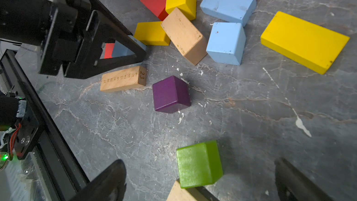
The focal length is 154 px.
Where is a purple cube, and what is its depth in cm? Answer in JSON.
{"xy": [171, 94], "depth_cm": 15.6}
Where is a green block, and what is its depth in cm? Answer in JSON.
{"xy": [198, 164], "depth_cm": 12.7}
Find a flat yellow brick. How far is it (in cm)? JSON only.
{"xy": [303, 41], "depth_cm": 13.3}
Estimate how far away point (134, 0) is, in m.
0.28
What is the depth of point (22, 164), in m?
0.27
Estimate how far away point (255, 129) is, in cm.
14.4
